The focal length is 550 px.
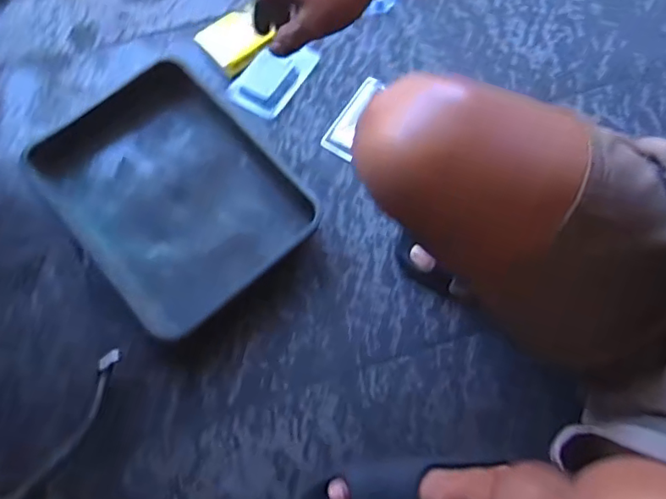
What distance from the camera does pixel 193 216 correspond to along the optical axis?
75.5 cm

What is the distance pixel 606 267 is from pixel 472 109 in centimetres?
13.9

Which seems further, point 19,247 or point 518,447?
point 19,247

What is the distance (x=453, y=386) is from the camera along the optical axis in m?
0.689

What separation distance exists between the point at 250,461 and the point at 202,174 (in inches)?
15.23

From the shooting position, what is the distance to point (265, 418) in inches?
26.64

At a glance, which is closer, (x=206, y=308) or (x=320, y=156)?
(x=206, y=308)

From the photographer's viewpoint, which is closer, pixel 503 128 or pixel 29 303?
pixel 503 128

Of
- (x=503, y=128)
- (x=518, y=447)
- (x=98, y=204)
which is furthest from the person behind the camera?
(x=98, y=204)

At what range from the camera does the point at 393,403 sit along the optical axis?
2.223 ft

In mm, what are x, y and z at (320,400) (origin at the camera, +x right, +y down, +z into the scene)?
(-16, 189, 681)

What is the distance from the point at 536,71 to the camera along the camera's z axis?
0.840 meters

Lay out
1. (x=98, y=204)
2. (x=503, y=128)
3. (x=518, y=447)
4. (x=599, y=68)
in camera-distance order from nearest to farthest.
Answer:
(x=503, y=128), (x=518, y=447), (x=98, y=204), (x=599, y=68)

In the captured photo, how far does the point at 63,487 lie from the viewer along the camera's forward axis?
0.628m

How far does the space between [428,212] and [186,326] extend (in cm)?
41.0

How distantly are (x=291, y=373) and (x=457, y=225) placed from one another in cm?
39.6

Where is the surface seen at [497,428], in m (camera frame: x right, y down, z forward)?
(0.201, 0.219, 0.667)

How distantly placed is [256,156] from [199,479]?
0.420 m

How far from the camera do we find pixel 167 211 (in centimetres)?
75.5

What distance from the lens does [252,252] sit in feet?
2.367

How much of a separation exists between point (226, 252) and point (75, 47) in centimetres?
41.1

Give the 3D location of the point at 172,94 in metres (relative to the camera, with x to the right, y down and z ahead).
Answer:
(-0.233, -0.225, 0.791)

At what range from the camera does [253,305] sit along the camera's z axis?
0.701 m
